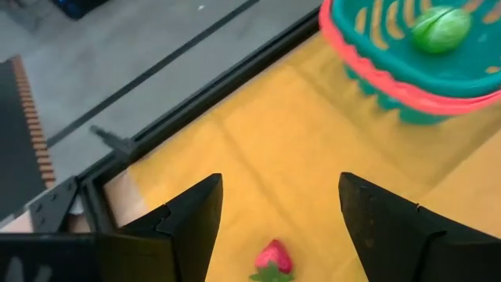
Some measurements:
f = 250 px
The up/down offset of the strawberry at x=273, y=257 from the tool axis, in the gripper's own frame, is 0.104 m down.
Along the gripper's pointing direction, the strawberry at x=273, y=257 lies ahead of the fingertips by 0.068 m.
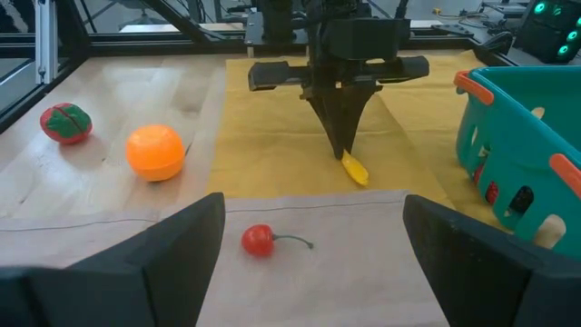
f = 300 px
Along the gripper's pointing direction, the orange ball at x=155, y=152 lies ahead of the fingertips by 0.159 m.
